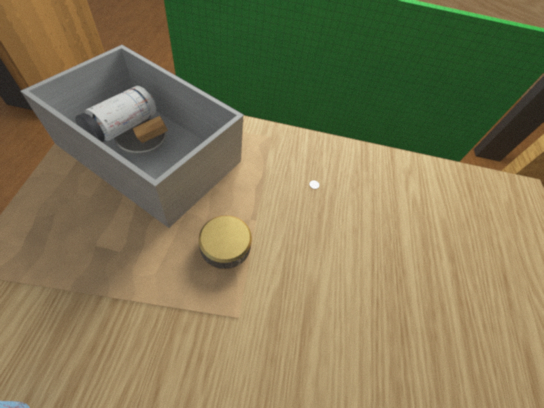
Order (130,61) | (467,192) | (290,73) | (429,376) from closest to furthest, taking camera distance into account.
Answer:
(429,376) < (130,61) < (467,192) < (290,73)

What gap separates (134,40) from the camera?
7.122 feet

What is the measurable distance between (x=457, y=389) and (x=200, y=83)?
985 mm

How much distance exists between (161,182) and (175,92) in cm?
24.3

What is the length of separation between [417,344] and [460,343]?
7.2 cm

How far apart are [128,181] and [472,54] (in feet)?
2.827

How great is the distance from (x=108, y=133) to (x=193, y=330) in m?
0.361

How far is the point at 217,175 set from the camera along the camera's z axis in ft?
1.860

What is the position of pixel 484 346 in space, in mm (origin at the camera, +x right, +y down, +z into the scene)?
(332, 223, 473)

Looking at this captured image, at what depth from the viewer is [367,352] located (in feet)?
1.467

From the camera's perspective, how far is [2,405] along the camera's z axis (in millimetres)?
321

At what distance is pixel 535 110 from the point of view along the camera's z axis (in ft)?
5.255

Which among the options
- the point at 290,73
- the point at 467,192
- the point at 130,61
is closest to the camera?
the point at 130,61

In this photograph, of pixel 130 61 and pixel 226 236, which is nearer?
pixel 226 236

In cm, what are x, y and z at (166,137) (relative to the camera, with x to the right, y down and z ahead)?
(-21.9, -14.0, 63.0)

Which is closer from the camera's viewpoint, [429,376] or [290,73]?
[429,376]

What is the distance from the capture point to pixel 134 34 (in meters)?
2.213

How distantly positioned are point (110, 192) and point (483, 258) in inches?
27.34

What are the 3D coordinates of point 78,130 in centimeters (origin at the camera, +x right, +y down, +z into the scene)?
(-29.3, -11.1, 45.8)

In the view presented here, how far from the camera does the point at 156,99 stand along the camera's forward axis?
638 millimetres

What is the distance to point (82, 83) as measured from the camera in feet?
1.839

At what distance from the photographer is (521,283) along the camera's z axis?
54.4 cm
